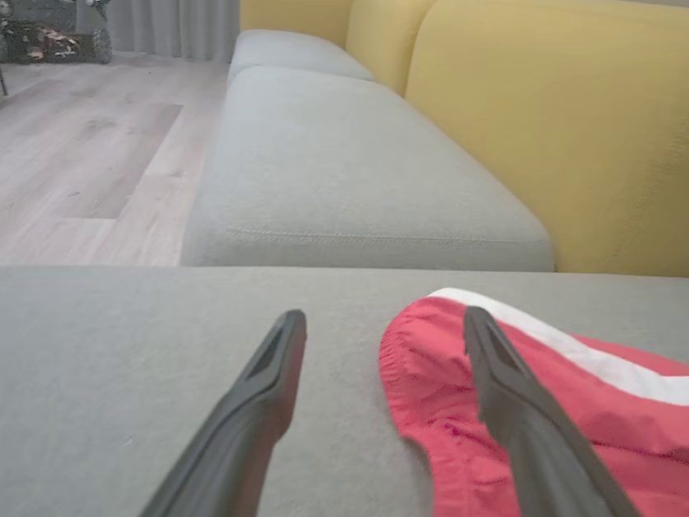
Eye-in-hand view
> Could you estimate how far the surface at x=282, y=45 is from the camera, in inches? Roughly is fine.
73 inches
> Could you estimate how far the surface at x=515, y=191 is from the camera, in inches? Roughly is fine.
31 inches
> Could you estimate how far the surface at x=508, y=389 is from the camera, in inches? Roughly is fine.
3 inches
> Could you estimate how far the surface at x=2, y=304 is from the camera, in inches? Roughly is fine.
12 inches
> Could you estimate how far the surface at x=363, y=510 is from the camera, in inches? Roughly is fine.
8 inches
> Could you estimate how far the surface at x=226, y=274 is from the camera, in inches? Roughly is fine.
15 inches
